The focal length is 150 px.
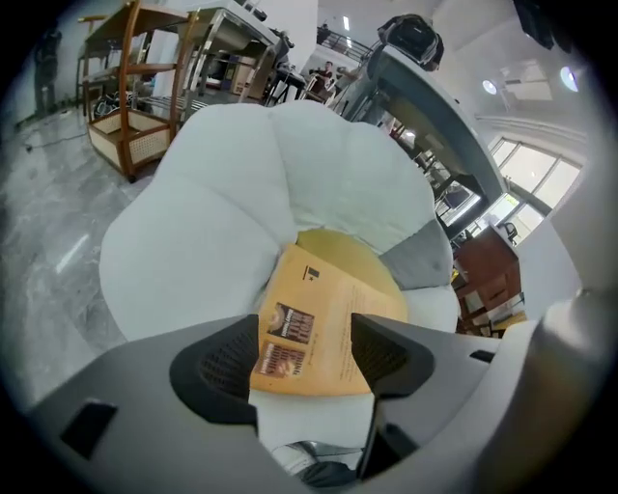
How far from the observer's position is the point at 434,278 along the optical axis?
1.316 ft

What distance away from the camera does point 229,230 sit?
0.146 metres

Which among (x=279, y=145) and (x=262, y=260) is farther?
(x=279, y=145)

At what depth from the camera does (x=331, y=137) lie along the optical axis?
1.033 ft

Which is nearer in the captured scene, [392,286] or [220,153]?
[220,153]

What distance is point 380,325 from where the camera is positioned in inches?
2.50

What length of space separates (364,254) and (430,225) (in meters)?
0.306

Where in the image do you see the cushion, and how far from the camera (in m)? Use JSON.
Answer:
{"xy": [194, 222], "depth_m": 0.123}

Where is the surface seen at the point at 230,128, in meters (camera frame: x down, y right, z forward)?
(-0.179, -0.121, 0.177)

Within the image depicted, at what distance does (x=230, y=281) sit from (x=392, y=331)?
0.145m

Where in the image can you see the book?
(323, 327)

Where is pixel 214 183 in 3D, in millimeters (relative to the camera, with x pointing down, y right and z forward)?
(-70, -109, 148)

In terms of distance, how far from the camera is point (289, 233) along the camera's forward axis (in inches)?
9.70

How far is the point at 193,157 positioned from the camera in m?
0.143

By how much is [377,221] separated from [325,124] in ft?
1.058

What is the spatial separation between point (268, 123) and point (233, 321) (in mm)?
321

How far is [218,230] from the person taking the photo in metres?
0.137

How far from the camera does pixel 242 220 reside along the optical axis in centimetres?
16.2

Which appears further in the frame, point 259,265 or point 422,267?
point 422,267
